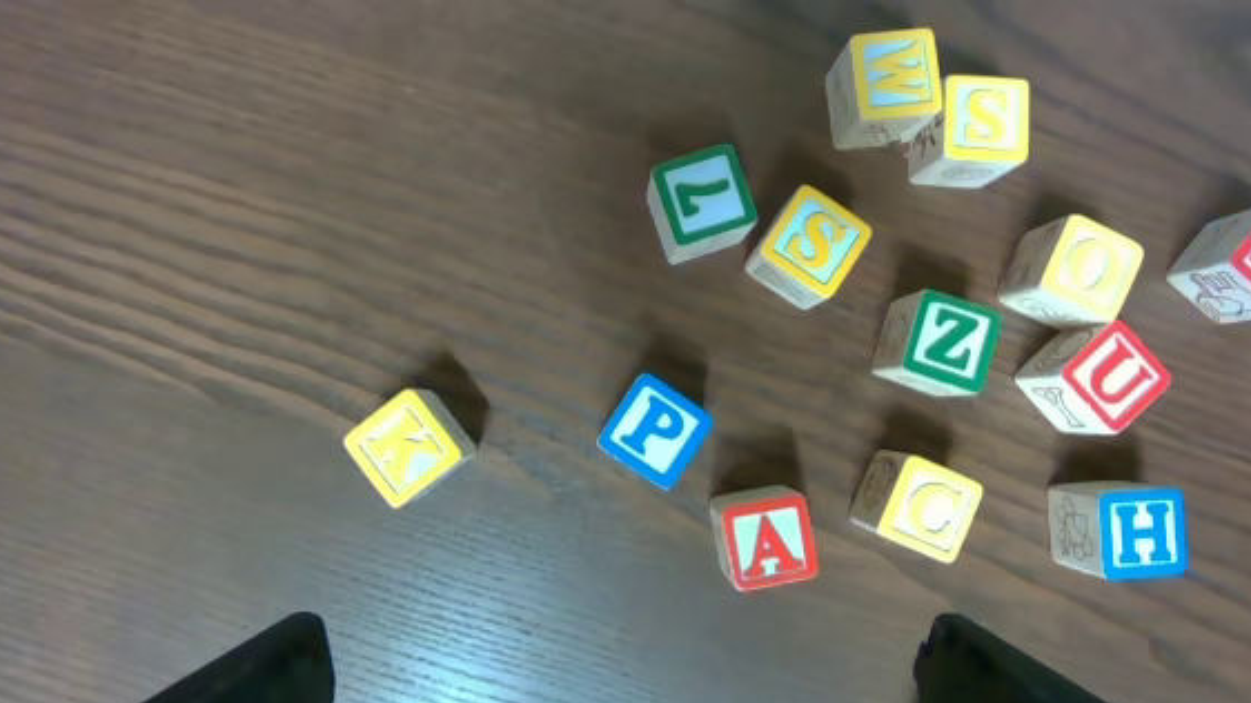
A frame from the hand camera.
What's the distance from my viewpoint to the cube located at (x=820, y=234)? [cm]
24.9
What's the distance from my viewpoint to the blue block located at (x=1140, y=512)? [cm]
25.0
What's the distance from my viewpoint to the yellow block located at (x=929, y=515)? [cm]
24.8
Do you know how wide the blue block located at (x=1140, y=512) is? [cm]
3.0
